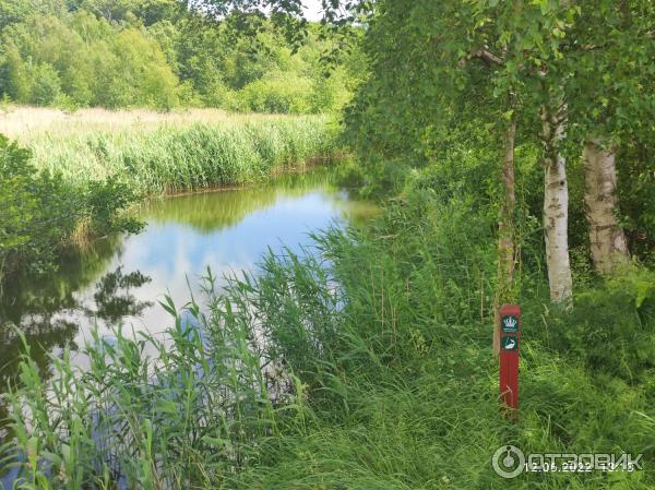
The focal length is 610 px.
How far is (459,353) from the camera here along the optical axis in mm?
3986

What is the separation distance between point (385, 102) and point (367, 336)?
194 cm

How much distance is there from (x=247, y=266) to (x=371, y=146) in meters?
5.11

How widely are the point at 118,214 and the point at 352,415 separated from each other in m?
8.51

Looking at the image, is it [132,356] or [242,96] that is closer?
[132,356]

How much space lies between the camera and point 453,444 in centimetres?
311

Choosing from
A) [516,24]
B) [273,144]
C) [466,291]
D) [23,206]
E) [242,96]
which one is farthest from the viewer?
[242,96]

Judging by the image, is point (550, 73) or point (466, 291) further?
point (466, 291)

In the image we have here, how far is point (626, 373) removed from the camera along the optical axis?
333cm

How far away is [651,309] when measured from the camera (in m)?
3.87

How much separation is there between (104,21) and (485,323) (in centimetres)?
5169

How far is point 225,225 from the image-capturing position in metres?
11.8

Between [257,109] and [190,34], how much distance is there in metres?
25.6

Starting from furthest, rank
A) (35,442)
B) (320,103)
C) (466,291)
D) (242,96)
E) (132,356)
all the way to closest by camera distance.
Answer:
(242,96)
(320,103)
(466,291)
(132,356)
(35,442)

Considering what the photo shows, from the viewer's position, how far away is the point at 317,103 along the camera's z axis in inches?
1080

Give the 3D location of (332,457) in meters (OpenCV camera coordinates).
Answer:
(0.03, 1.10, 3.14)

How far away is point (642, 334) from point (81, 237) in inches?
365

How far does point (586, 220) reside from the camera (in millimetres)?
4949

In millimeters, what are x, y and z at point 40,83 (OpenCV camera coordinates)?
(-17082, -9631, 36188)

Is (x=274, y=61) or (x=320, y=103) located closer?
(x=320, y=103)

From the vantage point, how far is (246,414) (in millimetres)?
3867

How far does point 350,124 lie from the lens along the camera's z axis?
3869 millimetres

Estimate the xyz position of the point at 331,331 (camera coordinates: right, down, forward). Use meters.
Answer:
(0.03, 0.67, 4.75)
